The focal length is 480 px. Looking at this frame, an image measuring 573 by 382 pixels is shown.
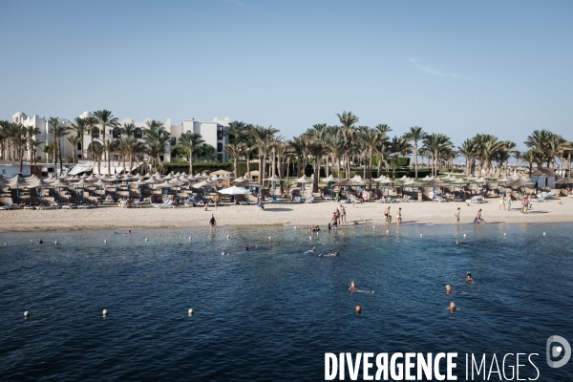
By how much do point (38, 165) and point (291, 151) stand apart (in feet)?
145

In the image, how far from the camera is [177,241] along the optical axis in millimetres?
31766

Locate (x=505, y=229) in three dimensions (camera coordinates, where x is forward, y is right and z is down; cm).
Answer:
(3769, 1704, 301)

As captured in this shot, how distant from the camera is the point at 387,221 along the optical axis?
128 ft

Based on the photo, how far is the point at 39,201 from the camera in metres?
42.5

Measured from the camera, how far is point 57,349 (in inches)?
585

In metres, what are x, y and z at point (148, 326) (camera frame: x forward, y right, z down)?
(16.73, -4.76, 4.66)

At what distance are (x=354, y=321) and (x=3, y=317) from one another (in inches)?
495

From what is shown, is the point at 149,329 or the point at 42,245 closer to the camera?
the point at 149,329

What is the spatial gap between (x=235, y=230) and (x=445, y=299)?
1925cm

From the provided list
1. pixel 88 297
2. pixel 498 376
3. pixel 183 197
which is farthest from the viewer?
pixel 183 197

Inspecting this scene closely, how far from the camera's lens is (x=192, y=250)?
28.8 metres

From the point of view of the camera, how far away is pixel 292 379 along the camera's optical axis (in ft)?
43.1

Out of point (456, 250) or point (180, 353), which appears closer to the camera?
point (180, 353)

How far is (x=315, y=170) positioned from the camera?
60281mm

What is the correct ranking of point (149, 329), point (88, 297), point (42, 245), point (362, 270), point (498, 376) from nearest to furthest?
point (498, 376), point (149, 329), point (88, 297), point (362, 270), point (42, 245)

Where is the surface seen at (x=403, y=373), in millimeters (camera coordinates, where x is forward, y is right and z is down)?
(13562, 3273, 5116)

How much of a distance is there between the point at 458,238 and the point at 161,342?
80.5 feet

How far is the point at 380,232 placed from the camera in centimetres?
3594

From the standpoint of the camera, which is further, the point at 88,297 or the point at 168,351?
the point at 88,297

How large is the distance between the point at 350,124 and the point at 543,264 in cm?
4516

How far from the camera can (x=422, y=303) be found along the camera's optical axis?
19438 millimetres

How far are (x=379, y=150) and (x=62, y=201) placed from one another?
4173 cm
